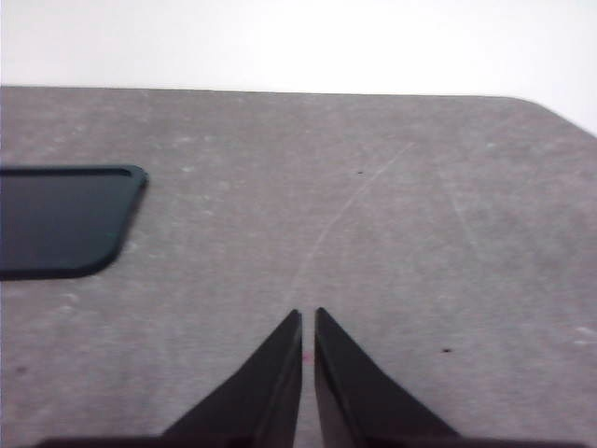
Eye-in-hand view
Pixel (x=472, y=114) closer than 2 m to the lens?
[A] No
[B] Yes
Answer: [B] Yes
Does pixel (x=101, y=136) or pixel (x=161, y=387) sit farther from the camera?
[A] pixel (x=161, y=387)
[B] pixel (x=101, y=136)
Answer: [B] pixel (x=101, y=136)
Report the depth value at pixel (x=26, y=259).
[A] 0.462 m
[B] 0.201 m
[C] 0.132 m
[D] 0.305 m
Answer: [D] 0.305 m
